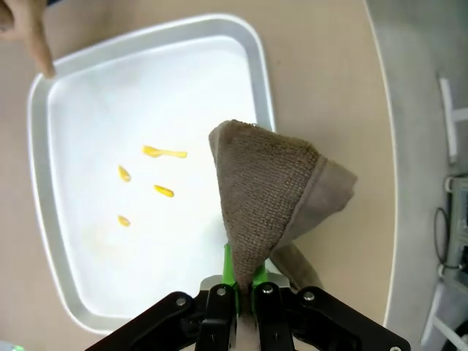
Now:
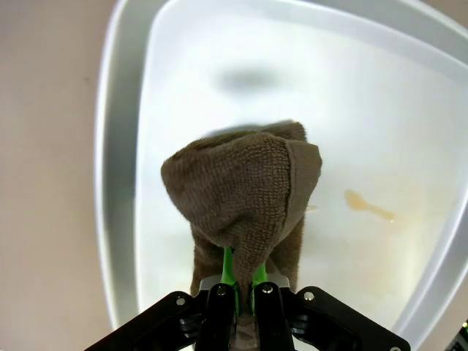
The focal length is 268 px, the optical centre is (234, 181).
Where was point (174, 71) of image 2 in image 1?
[58, 119]
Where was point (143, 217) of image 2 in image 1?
[59, 192]
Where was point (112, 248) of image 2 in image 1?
[44, 208]
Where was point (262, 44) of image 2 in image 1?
[87, 93]
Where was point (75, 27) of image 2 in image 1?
[23, 112]
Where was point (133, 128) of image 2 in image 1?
[47, 149]
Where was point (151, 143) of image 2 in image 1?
[56, 154]
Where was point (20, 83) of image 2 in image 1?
[6, 144]
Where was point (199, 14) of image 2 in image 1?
[63, 91]
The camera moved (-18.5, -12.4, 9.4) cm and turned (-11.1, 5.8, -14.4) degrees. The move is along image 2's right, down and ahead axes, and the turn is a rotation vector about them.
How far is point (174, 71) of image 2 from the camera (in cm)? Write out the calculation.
In image 1: (58, 119)
Lens distortion: too large to triangulate
Depth ≈ 14.4 cm
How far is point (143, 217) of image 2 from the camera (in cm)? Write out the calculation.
In image 1: (59, 192)
Lens distortion: too large to triangulate
Depth ≈ 16.7 cm
